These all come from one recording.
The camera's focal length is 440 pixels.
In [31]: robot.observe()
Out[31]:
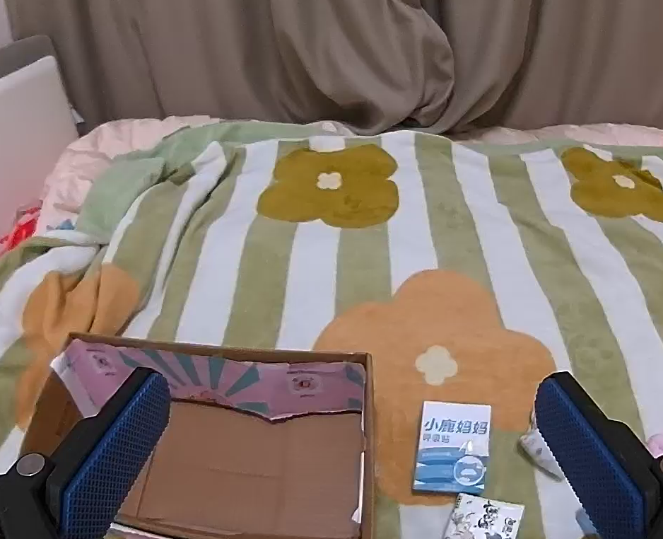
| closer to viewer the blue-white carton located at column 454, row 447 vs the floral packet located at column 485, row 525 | The floral packet |
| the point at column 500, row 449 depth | 38 cm |
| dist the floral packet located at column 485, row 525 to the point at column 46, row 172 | 110 cm |
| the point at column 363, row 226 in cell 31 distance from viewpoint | 66 cm |
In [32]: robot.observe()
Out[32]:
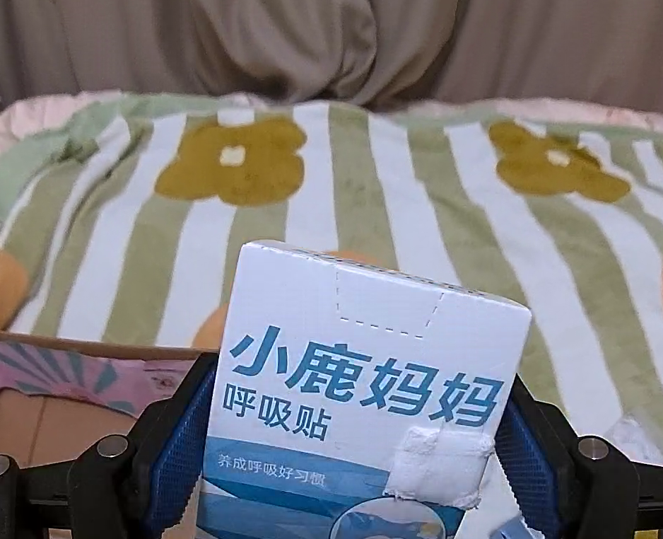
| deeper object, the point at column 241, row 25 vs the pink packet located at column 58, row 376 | The point at column 241, row 25 |
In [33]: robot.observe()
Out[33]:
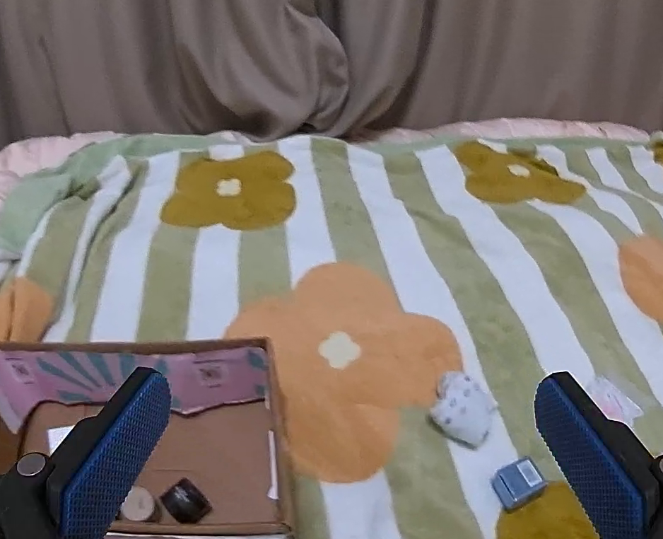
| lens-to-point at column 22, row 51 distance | 83 cm |
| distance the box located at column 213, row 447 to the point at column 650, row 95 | 144 cm |
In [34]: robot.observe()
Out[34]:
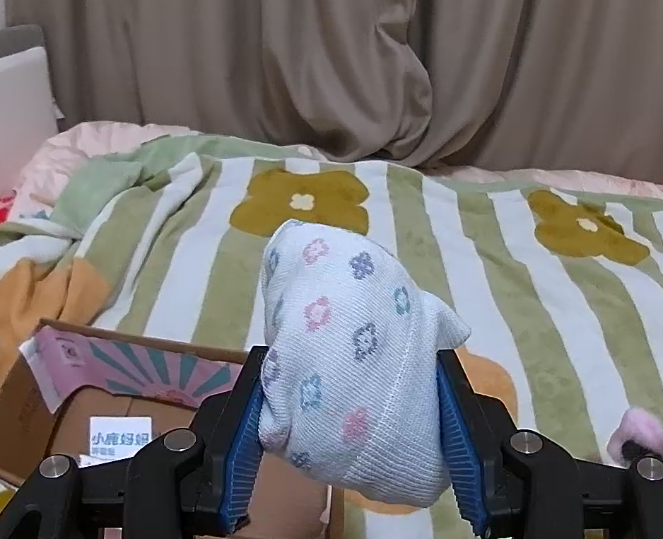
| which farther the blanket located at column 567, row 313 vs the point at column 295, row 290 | The blanket located at column 567, row 313 |
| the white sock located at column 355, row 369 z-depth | 10 cm |
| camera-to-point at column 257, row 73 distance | 100 cm |
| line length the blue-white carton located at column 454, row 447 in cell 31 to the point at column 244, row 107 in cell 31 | 93 cm |
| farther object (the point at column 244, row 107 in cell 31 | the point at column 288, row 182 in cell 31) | The point at column 244, row 107 in cell 31 |
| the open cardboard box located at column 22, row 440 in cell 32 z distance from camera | 33 cm |
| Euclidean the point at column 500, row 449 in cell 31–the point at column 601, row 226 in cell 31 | 41 cm |
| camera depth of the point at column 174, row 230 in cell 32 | 55 cm |
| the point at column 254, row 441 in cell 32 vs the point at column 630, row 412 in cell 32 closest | The point at column 254, row 441 in cell 32 |
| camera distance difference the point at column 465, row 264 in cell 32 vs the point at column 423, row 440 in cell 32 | 42 cm |
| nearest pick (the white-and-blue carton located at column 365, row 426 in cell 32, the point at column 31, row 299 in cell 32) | The white-and-blue carton located at column 365, row 426 in cell 32 |
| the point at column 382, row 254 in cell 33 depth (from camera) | 62 cm |
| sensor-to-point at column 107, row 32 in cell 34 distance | 94 cm |
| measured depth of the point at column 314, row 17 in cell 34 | 86 cm |
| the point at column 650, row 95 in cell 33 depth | 100 cm |
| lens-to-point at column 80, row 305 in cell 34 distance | 50 cm |
